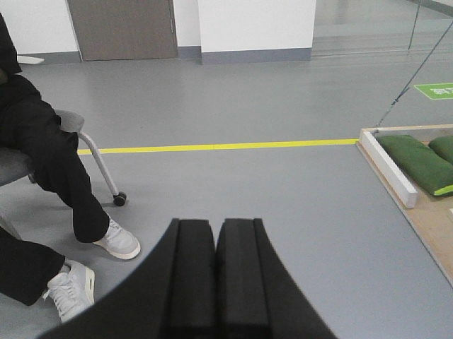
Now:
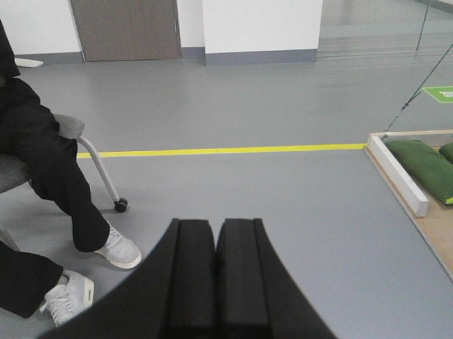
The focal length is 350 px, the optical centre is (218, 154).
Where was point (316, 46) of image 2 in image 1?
[311, 45]
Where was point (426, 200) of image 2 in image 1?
[415, 191]
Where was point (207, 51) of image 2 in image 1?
[203, 50]
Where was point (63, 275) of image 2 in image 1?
[65, 264]
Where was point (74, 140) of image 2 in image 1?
[75, 134]
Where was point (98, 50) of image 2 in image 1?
[96, 49]
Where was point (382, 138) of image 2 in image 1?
[373, 133]
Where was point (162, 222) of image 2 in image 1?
[161, 216]
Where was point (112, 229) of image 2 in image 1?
[111, 221]
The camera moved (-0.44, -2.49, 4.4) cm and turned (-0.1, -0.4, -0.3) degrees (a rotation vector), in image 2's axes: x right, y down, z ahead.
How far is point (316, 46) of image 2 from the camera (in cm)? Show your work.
In image 1: (311, 45)
Lens distortion: small
Corrected for the turn = (311, 45) rotated by (0.1, 0.4, 0.3) degrees = (314, 45)
Shift in x = 314 − 316 = -2 px, too small to triangulate
Depth ≈ 297.9 cm
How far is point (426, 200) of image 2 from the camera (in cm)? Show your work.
In image 1: (415, 191)
Lens distortion: small
Corrected for the turn = (415, 191) rotated by (0.1, 0.4, 0.3) degrees = (418, 192)
Shift in x = 418 − 426 = -8 px, too small to triangulate
Depth ≈ 132.3 cm
